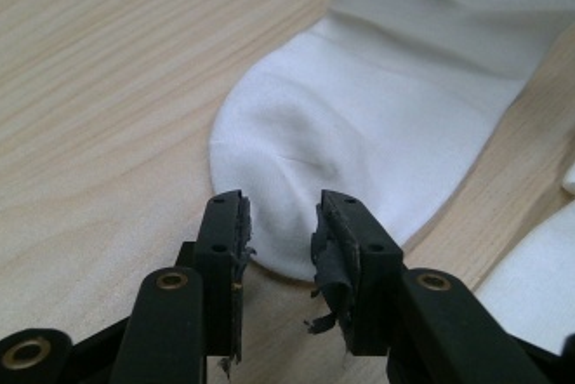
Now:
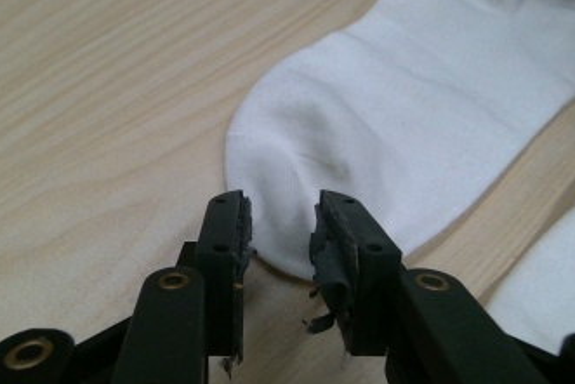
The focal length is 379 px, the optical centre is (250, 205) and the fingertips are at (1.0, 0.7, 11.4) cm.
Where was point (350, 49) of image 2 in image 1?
[319, 48]
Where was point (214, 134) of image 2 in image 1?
[192, 144]
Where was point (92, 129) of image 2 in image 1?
[64, 140]
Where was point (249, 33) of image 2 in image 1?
[218, 43]
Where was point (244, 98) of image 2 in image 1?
[221, 105]
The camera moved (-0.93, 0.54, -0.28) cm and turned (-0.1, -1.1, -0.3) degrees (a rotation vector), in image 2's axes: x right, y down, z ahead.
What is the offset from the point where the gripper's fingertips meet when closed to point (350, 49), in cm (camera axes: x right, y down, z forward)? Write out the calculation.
Same point in image 1: (319, 48)
Lens distortion: small
Corrected for the turn = (319, 48) rotated by (0.1, 1.1, 0.3) degrees = (327, 47)
Parallax in x = 327 - 350 = -23 px
Pixels from centre = 327 - 250 = 77 px
Depth = (focal length * move right - pixels from centre * move ahead) / parallax = (379 * (-0.93) - 77 * (-0.28)) / (-23) = (-352.47 - (-21.56)) / (-23) = -330.91 / (-23) = 14.4 cm
Right of the camera = (x - centre x) * depth / focal length = (350 - 250) * 14.4 / 379 = 3.8 cm
Down from the camera = (y - centre y) * depth / focal length = (49 - 205) * 14.4 / 379 = -5.9 cm
Offset = (right, down, depth) - fingertips = (3.8, -5.9, 14.4) - (1.0, 0.7, 11.4) = (2.8, -6.6, 3.0) cm
Between the fingers? no
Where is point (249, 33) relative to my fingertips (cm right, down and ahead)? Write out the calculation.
Same point in image 1: (218, 43)
Lens distortion: small
Corrected for the turn = (218, 43) rotated by (0.1, 1.1, 0.3) degrees = (226, 42)
Parallax in x = 226 - 249 = -23 px
Pixels from centre = 226 - 250 = -24 px
Depth = (focal length * move right - pixels from centre * move ahead) / parallax = (379 * (-0.93) - (-24) * (-0.28)) / (-23) = (-352.47 - 6.72) / (-23) = -359.19 / (-23) = 15.6 cm
Right of the camera = (x - centre x) * depth / focal length = (249 - 250) * 15.6 / 379 = 0.0 cm
Down from the camera = (y - centre y) * depth / focal length = (33 - 205) * 15.6 / 379 = -7.1 cm
Offset = (right, down, depth) - fingertips = (0.0, -7.1, 15.6) - (1.0, 0.7, 11.4) = (-1.0, -7.8, 4.2) cm
Between the fingers? no
